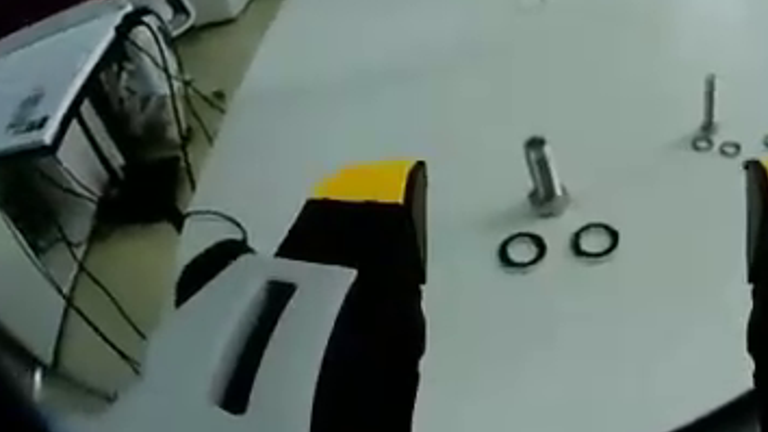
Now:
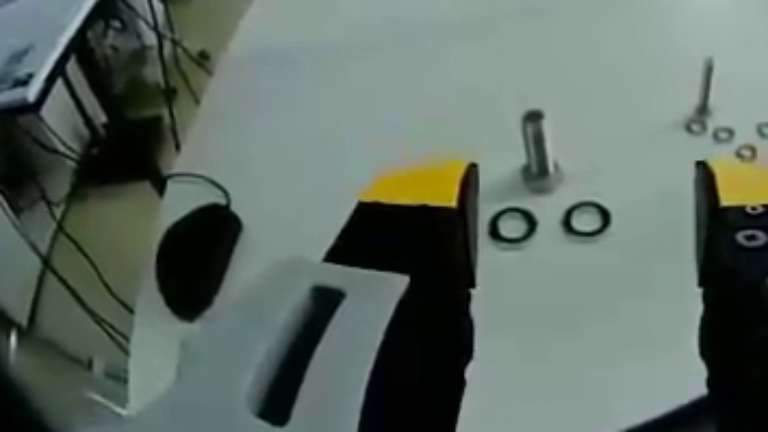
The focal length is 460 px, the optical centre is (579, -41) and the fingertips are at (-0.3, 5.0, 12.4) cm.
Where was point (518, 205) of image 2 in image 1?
[527, 230]
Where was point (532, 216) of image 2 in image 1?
[541, 239]
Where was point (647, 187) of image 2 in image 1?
[656, 206]
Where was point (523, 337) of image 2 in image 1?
[536, 357]
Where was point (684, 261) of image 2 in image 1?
[700, 273]
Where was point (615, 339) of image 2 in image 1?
[626, 356]
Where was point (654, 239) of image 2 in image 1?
[663, 256]
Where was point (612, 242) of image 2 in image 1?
[621, 261]
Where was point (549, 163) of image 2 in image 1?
[556, 187]
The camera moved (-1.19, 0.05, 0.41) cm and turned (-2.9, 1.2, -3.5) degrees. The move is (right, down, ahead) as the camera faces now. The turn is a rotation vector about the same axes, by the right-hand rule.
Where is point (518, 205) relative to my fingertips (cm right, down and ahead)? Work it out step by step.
In image 1: (527, 230)
Lens distortion: too large to triangulate
Depth by eye ≈ 30.2 cm
Right of the camera ≈ -4.5 cm
Down from the camera ≈ 18.0 cm
Offset = (right, down, depth) − fingertips = (-4.5, 18.0, 30.2) − (-0.3, 5.0, 12.4) = (-4.2, 13.0, 17.8) cm
Is that point where the fingertips would close? no
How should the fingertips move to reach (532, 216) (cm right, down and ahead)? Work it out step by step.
In image 1: (541, 239)
Lens distortion: too large to triangulate
Depth by eye ≈ 29.1 cm
Right of the camera ≈ -3.4 cm
Down from the camera ≈ 18.3 cm
Offset = (right, down, depth) − fingertips = (-3.4, 18.3, 29.1) − (-0.3, 5.0, 12.4) = (-3.1, 13.3, 16.7) cm
Is that point where the fingertips would close? no
